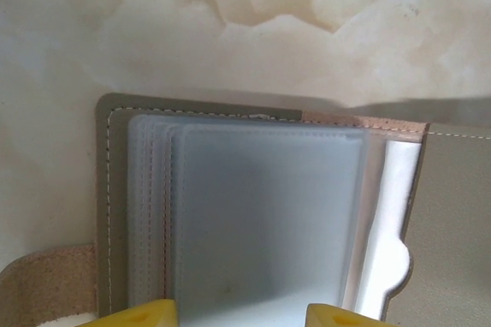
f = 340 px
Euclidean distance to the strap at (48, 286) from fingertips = 5.4 cm
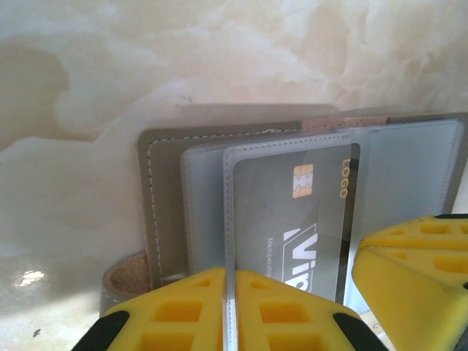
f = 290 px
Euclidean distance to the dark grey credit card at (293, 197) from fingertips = 3.7 cm
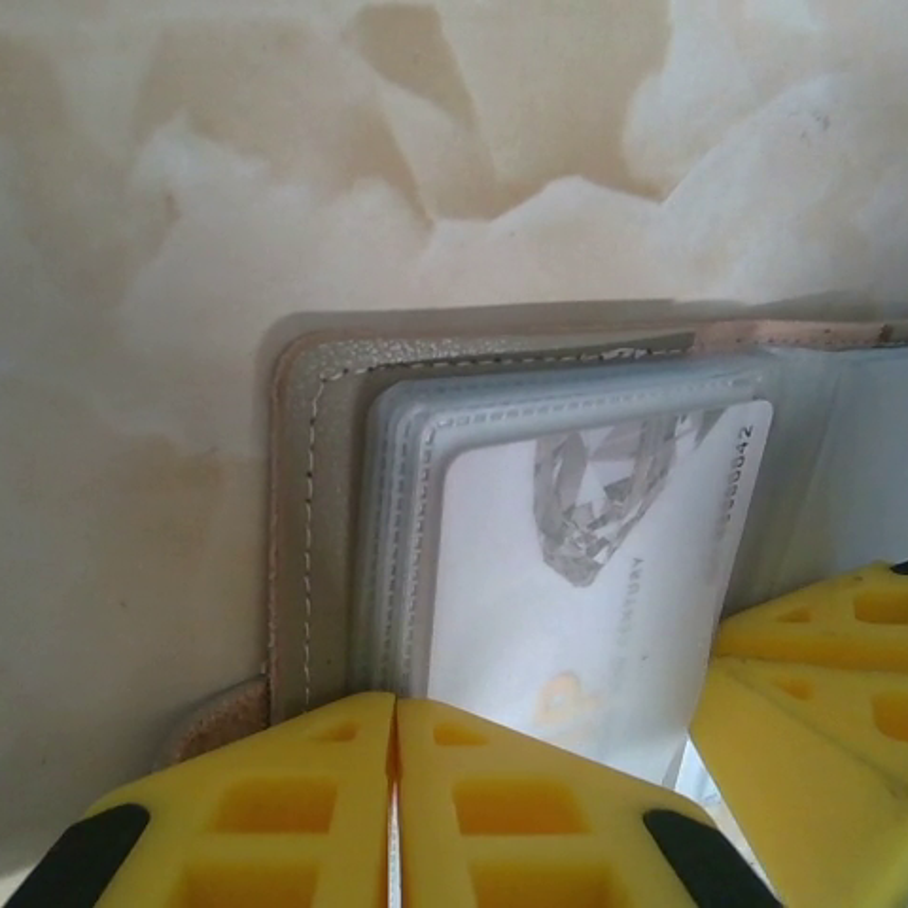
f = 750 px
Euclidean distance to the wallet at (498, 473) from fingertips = 3.6 cm
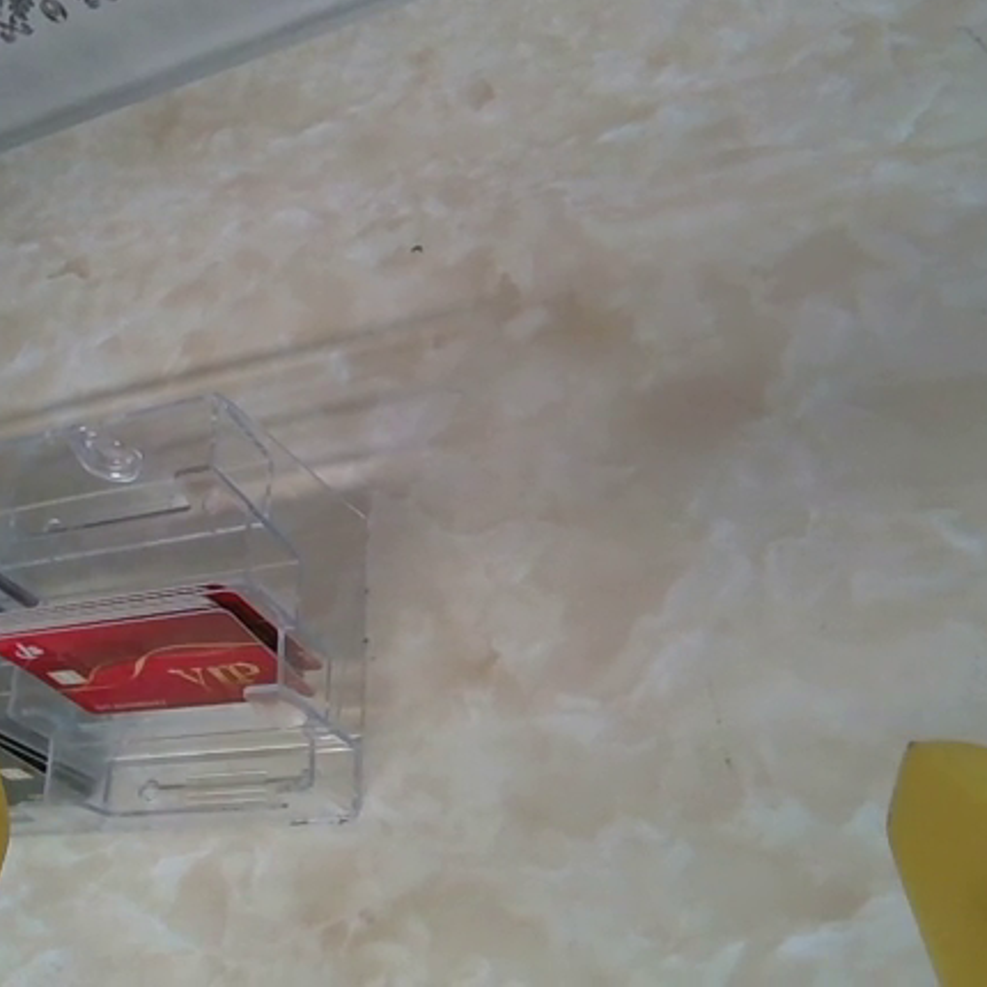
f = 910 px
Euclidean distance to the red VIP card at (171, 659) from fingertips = 19.6 cm
